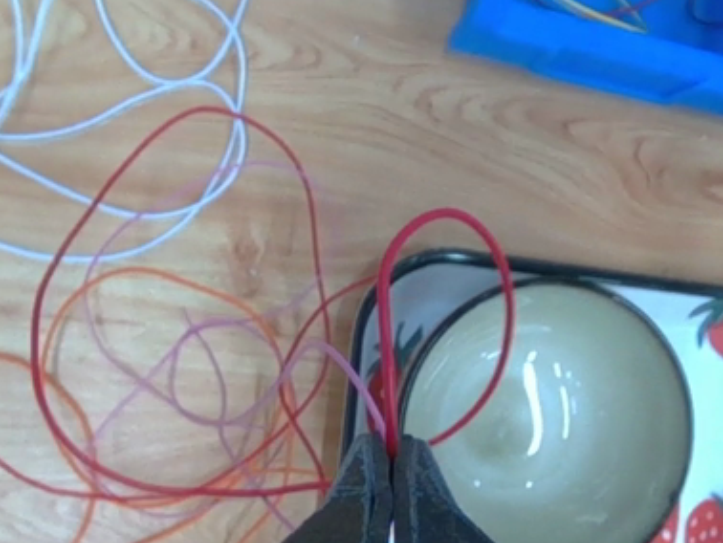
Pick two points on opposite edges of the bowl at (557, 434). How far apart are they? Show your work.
True size ~ 12.6 cm
Opposite edges: (456, 316), (663, 523)
Size in the image = sqrt((663 - 456)**2 + (523 - 316)**2) = 293 px
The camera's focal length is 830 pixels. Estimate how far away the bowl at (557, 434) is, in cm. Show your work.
Depth = focal length * true size / size in the image = 830 * 12.6 / 293 = 35.7 cm
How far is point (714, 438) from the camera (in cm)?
42.9
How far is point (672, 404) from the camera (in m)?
0.353
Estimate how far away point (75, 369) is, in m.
0.357
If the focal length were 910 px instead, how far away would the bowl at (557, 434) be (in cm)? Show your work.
Depth = focal length * true size / size in the image = 910 * 12.6 / 293 = 39.1 cm
